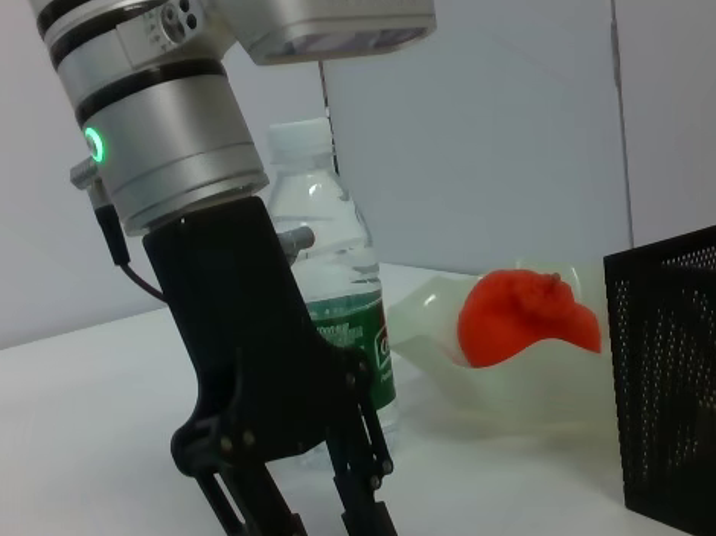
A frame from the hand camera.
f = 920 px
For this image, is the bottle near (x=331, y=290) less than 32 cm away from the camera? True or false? false
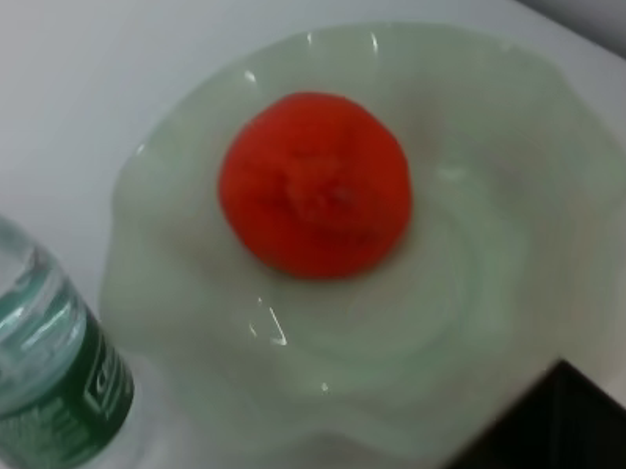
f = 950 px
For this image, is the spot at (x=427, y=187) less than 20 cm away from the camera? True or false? false
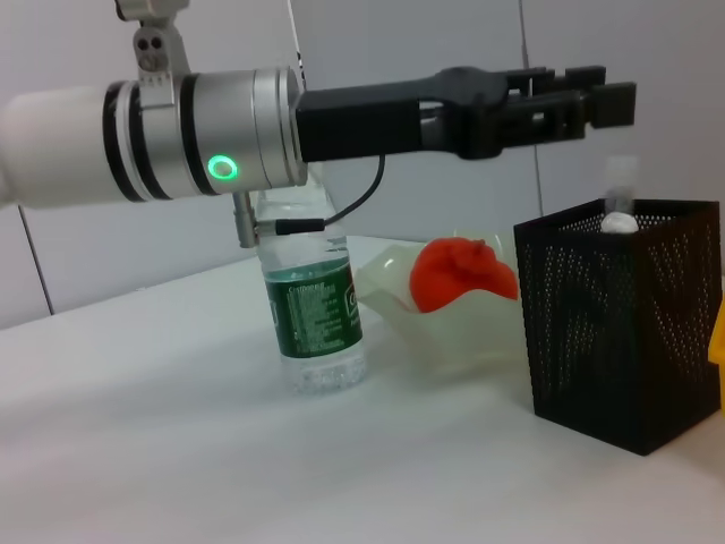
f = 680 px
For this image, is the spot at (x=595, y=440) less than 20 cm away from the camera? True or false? false
